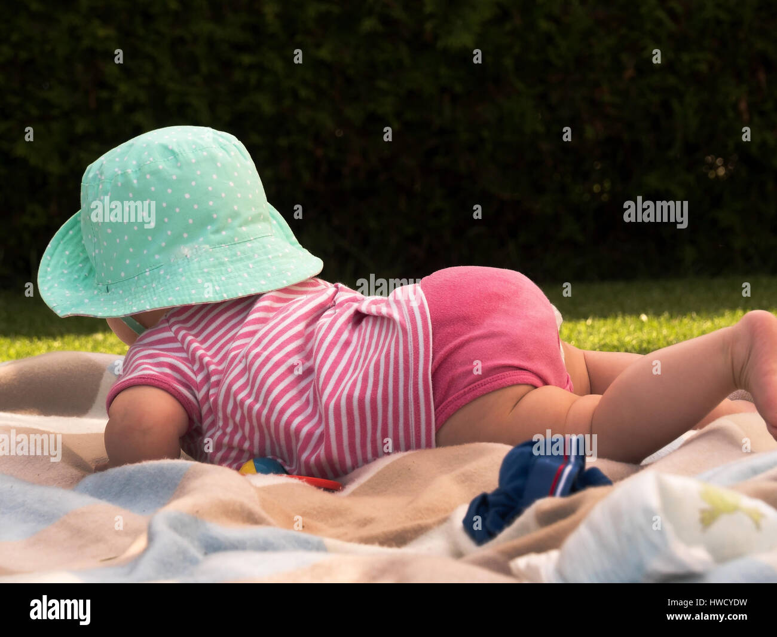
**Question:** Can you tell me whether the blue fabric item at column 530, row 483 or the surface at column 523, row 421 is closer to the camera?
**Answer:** The blue fabric item at column 530, row 483

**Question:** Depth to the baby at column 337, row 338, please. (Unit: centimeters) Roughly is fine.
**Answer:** Roughly 120 centimeters

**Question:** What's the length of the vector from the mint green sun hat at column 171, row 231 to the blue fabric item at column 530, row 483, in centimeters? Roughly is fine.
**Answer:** Roughly 50 centimeters

